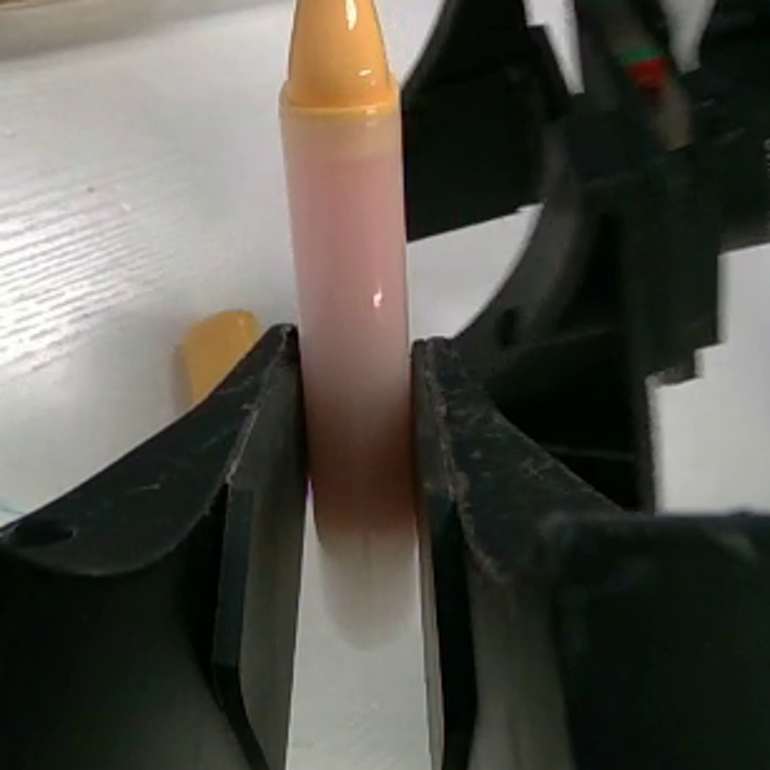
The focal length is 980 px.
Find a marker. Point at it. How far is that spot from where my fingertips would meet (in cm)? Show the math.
Where the fingertips would meet: pixel (362, 352), depth ≈ 14.9 cm
Marker: pixel (339, 94), depth ≈ 11.1 cm
Forward = object depth - fingertip depth = 11.1 - 14.9 = -3.8 cm
Right of the fingertips ≈ -0.1 cm
Down from the fingertips ≈ -3.3 cm
Straight-line distance = √(forward² + right² + down²) = √((-3.8)² + (-0.1)² + (-3.3)²) = 5.0 cm
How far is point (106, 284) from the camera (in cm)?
28.5
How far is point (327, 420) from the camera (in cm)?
11.3
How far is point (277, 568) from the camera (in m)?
0.07
